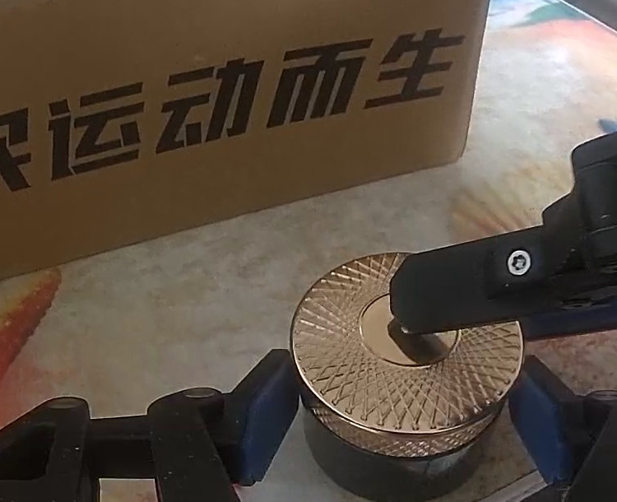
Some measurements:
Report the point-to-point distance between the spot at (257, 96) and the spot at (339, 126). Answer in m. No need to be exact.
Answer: 0.04 metres
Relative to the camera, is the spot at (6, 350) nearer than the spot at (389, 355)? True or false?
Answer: False
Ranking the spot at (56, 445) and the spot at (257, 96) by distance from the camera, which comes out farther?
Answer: The spot at (257, 96)
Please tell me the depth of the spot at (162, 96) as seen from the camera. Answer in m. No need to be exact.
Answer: 0.19 metres
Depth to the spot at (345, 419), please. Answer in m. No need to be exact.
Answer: 0.11 metres
